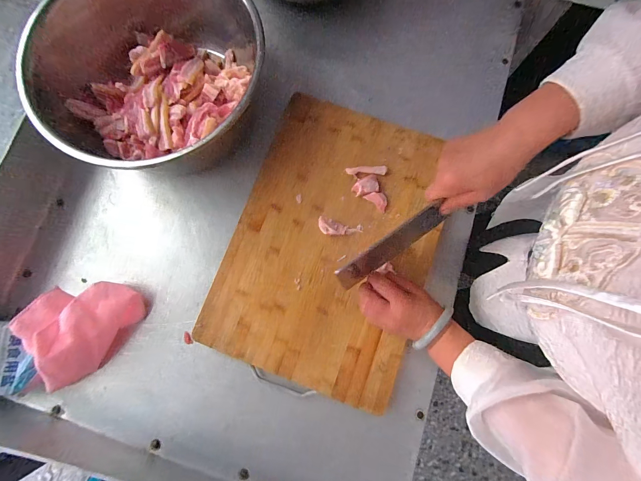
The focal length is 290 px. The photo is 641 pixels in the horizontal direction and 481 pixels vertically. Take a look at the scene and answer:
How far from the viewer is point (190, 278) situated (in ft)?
1.55

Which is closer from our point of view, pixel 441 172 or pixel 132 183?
pixel 441 172

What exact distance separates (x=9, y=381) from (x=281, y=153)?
52.9 centimetres

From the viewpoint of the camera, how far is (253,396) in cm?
44.4

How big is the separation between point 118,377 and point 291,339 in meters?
0.28

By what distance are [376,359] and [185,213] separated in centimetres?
38.9

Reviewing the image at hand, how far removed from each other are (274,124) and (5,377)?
0.56m

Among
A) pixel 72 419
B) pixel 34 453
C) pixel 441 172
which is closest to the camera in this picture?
pixel 441 172

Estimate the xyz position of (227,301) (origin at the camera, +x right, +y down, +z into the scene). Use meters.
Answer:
(-0.144, 0.094, 0.443)

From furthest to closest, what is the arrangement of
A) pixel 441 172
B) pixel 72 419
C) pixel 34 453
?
pixel 72 419 → pixel 34 453 → pixel 441 172

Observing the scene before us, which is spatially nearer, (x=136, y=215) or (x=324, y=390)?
(x=324, y=390)

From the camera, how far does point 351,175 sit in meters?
0.47

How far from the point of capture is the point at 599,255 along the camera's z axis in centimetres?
18.5

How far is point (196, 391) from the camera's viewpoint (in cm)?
44.6

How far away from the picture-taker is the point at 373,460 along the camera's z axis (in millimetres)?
436

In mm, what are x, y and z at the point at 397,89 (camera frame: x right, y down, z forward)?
(140, -275, 524)

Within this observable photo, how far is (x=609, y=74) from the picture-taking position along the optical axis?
0.25 meters

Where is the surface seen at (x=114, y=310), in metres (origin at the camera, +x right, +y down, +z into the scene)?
(-0.311, 0.106, 0.433)

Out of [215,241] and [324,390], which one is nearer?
[324,390]

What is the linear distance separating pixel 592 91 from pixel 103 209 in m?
0.66

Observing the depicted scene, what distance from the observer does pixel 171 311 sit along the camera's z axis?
18.19 inches

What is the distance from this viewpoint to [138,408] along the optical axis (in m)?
0.44
